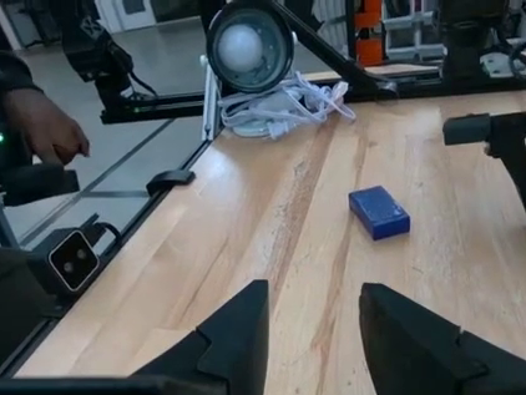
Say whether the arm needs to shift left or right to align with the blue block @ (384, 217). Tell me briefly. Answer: Going by the photo, right.
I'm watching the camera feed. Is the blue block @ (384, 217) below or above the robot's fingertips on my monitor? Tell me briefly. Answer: In the camera image, the blue block @ (384, 217) is above the robot's fingertips.
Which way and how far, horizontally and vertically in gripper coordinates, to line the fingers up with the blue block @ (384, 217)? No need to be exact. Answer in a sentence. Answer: Move the gripper 9 cm right and 6 cm down.
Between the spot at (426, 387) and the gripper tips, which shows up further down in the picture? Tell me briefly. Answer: The spot at (426, 387) is further down in the picture.
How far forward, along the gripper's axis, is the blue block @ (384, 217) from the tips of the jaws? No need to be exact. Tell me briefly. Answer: Around 24 cm forward.
